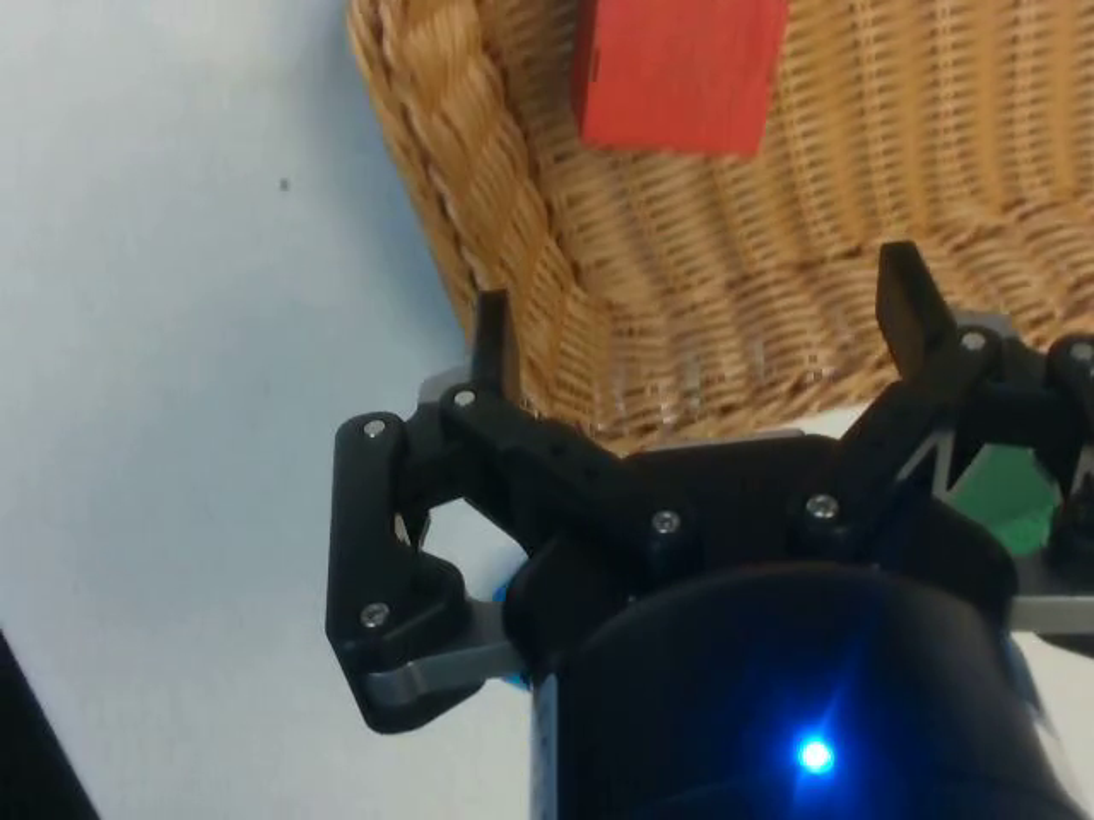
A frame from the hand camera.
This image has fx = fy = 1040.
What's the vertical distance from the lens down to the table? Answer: It's 342 millimeters up.
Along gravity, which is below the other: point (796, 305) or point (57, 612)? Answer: It's point (57, 612).
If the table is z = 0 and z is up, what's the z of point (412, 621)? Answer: It's 240 millimeters up.
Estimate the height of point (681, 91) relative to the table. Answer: Its height is 68 millimeters.
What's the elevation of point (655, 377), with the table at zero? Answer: Its height is 36 millimeters.
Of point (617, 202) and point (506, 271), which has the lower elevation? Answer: Point (617, 202) is lower.
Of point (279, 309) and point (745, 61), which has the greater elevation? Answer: Point (745, 61) is higher.
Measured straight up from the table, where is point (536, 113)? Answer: Its height is 15 millimeters.
